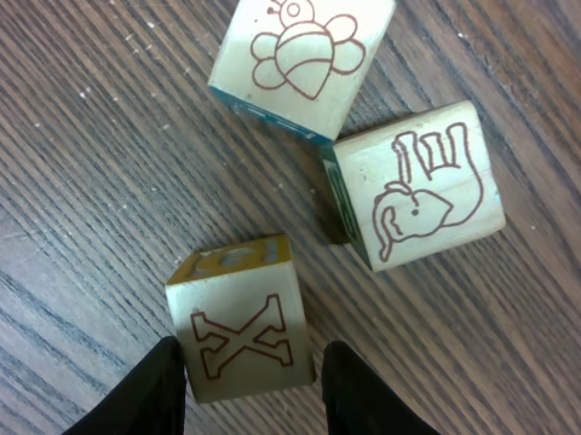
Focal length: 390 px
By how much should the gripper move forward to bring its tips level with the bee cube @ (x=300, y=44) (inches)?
It's 0.6 in.

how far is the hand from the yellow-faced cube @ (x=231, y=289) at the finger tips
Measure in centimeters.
The fingertips are 2.1 cm from the yellow-faced cube @ (x=231, y=289).

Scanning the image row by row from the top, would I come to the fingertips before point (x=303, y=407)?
Yes.

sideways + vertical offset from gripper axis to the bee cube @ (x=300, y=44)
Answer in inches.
To center the bee cube @ (x=300, y=44) on the tool axis, the gripper moves 0.3 in to the right and 2.7 in up.

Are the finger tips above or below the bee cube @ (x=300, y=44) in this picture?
In the picture, the finger tips are below the bee cube @ (x=300, y=44).

